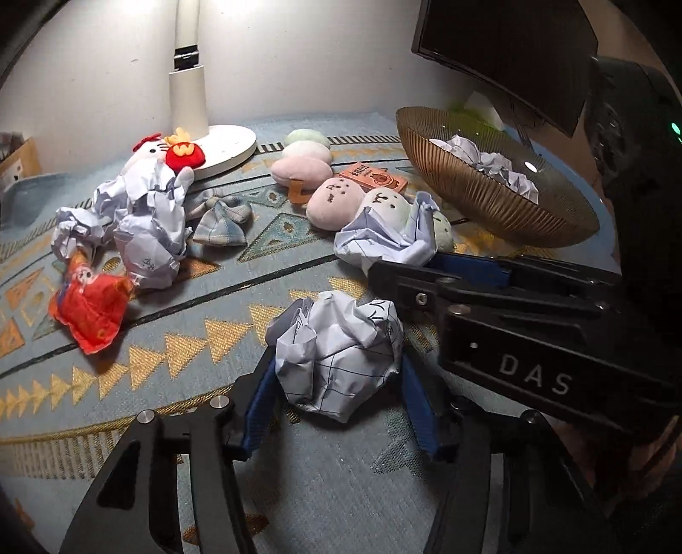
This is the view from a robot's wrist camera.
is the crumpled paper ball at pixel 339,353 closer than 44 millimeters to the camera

no

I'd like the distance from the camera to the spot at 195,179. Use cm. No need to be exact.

21 centimeters

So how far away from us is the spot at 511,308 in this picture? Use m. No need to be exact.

0.07 meters

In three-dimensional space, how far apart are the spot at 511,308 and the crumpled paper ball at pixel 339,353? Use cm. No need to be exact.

6 centimeters

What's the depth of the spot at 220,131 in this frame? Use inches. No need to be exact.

11 inches

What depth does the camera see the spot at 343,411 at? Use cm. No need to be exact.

10 centimeters

